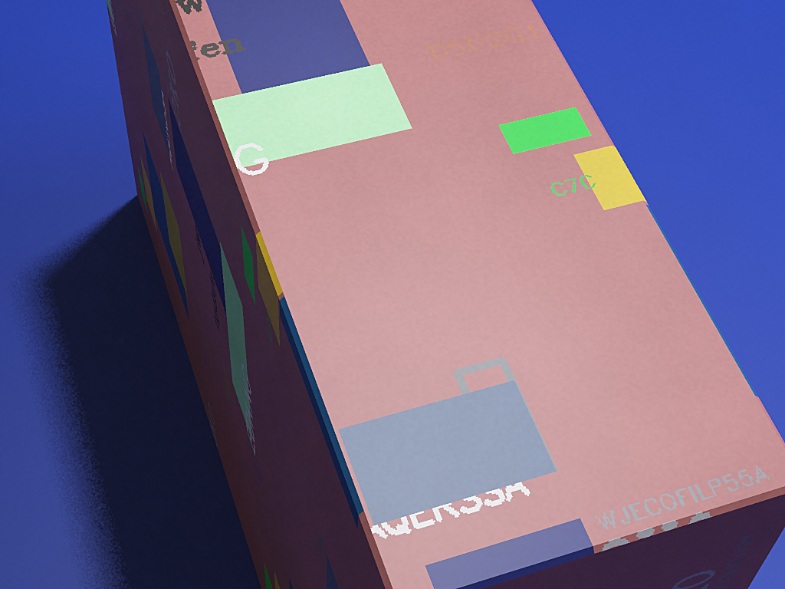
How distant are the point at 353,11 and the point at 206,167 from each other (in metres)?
0.039

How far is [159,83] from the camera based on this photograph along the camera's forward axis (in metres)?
0.301

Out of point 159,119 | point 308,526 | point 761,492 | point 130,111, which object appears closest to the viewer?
point 761,492

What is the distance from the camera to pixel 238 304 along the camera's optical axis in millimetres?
267

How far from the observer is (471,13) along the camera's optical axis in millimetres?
253

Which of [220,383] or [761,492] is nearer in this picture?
[761,492]

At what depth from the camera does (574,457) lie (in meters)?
0.201

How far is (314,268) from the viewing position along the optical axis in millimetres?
219

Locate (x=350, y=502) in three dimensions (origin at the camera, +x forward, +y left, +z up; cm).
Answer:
(19.9, 0.6, -2.9)

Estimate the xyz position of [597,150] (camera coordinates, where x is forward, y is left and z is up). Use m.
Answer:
(0.235, -0.034, 0.024)

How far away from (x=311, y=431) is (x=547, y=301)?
4.1 centimetres

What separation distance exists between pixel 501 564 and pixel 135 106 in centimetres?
21.6

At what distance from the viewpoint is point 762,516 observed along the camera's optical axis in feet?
0.672

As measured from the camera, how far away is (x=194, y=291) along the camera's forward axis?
0.342 metres

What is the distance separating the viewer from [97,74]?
47.2 centimetres

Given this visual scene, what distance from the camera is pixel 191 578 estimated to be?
369 millimetres

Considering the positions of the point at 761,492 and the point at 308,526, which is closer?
the point at 761,492

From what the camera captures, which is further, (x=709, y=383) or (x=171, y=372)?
(x=171, y=372)

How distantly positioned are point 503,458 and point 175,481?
20.1cm

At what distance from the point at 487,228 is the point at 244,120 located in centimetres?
4.5

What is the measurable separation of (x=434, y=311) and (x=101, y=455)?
0.198m

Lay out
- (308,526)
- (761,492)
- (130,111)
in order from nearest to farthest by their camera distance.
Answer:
(761,492), (308,526), (130,111)

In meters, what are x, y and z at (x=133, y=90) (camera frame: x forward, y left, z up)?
(0.364, 0.066, 0.052)
